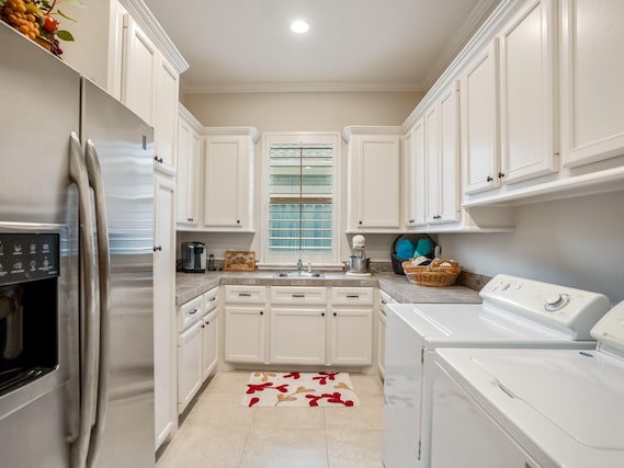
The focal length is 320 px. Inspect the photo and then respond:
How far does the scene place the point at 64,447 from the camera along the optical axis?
0.72m

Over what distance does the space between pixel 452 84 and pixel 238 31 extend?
1731 millimetres

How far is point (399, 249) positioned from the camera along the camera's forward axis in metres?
3.35

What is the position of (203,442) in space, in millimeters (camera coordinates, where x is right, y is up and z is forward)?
(-678, -1295, 1980)

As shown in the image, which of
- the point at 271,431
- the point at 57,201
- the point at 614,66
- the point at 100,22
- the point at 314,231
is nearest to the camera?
the point at 57,201

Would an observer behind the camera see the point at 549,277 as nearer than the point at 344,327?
Yes

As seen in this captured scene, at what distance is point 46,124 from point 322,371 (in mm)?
2893

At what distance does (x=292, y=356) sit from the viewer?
294cm

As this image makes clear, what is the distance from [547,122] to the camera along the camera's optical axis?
1.31 meters

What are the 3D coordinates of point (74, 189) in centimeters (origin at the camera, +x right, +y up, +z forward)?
(-56, 11, 73)

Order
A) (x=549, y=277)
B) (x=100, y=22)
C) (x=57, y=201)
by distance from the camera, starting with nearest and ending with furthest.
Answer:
(x=57, y=201)
(x=100, y=22)
(x=549, y=277)

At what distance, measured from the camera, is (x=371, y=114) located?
11.9 ft

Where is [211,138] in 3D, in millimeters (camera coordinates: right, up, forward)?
(-1051, 989, 3304)

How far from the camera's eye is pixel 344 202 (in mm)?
3645

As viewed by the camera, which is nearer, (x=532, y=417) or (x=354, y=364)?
(x=532, y=417)

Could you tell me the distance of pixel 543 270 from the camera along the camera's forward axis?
178 centimetres

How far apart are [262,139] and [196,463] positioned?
9.75ft

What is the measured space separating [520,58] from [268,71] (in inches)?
95.4

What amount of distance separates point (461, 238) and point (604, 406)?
2115 millimetres

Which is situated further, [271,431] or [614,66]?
[271,431]

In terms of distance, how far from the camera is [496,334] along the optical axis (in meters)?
1.28

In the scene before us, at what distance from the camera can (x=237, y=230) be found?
3326 mm

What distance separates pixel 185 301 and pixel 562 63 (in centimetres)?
224
